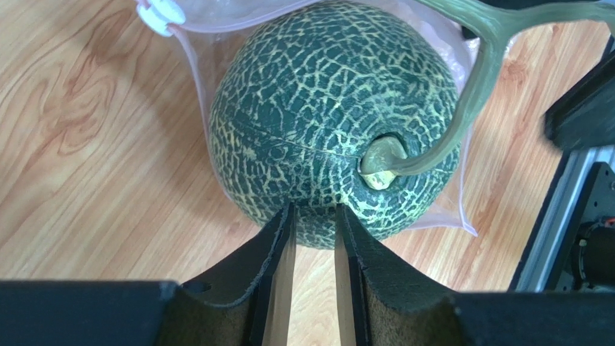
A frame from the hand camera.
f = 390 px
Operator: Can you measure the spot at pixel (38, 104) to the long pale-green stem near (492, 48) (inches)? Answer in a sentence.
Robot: The distance of the spot at pixel (38, 104) from the long pale-green stem near (492, 48) is about 7.9 inches.
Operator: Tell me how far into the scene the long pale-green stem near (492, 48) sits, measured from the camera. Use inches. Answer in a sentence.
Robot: The camera sees the long pale-green stem near (492, 48) at a depth of 4.0 inches.
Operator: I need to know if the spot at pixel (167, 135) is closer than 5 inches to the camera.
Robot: no
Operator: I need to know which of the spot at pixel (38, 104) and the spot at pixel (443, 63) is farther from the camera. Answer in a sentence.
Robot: When the spot at pixel (38, 104) and the spot at pixel (443, 63) are compared by camera distance, the farther is the spot at pixel (38, 104).
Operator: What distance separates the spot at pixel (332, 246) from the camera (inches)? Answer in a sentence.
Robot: The camera is separated from the spot at pixel (332, 246) by 6.3 inches.
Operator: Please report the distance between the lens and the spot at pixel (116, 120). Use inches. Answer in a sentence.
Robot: The spot at pixel (116, 120) sits 8.1 inches from the camera.
